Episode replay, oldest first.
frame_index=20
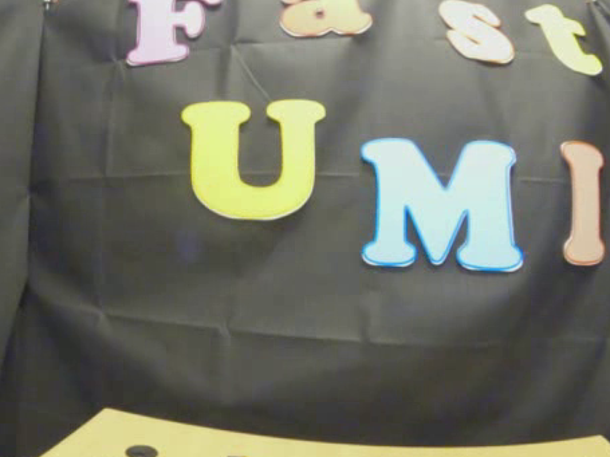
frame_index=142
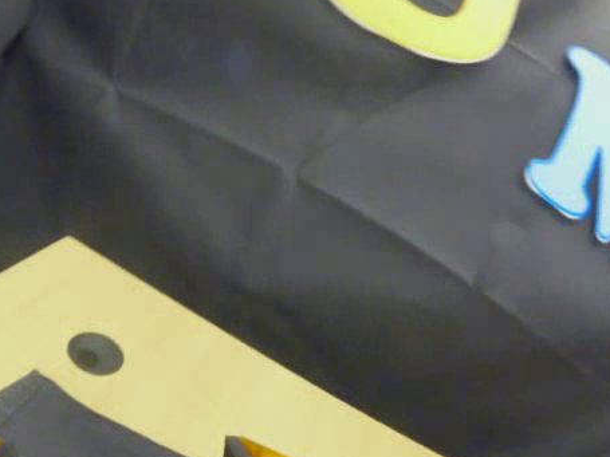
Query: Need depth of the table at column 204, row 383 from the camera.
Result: Around 43.8 cm
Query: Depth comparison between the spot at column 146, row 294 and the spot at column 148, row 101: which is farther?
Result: The spot at column 148, row 101
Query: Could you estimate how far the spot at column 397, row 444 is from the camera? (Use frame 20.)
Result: Around 97.0 cm
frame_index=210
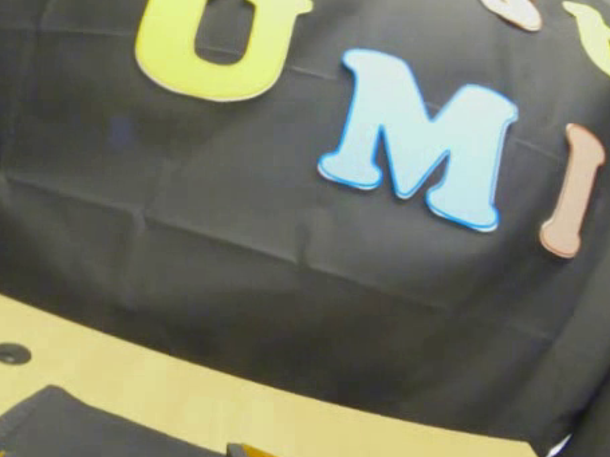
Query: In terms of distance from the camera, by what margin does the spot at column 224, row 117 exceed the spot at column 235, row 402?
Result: Around 24.0 cm
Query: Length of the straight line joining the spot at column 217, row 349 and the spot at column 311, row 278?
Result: Around 26.2 cm
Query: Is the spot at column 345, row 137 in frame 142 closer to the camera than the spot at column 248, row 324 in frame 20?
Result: Yes
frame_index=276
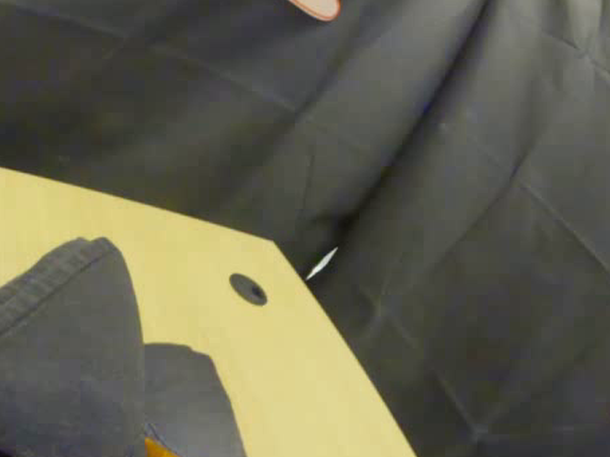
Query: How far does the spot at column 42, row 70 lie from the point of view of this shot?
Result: Around 49.8 cm
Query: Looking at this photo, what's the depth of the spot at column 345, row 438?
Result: Around 44.9 cm
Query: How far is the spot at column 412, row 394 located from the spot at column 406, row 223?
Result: Around 39.9 cm
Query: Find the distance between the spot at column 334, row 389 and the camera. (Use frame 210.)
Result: Around 90.6 cm
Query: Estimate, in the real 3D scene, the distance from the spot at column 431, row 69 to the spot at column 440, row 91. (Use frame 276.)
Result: Around 6.6 cm
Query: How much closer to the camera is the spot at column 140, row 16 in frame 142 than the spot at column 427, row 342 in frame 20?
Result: 32.9 cm
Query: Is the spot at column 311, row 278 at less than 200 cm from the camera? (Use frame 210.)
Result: Yes
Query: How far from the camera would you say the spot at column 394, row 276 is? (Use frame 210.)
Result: Around 90.9 cm
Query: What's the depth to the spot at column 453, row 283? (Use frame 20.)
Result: Around 104.2 cm
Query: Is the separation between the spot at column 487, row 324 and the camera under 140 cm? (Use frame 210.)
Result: Yes
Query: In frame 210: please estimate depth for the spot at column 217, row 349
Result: Around 86.7 cm
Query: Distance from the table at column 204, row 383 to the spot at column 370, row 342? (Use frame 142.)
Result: Around 36.4 cm
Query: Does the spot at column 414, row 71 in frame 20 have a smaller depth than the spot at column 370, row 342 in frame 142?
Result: No
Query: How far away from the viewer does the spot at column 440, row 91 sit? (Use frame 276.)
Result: Around 96.0 cm
